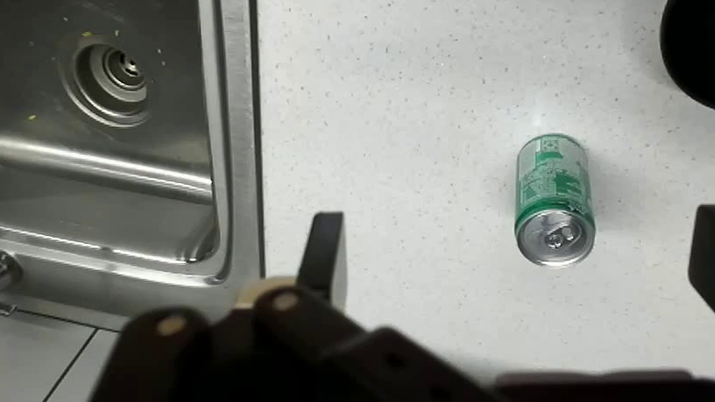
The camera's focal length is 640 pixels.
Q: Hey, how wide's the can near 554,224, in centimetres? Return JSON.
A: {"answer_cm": 5.2}
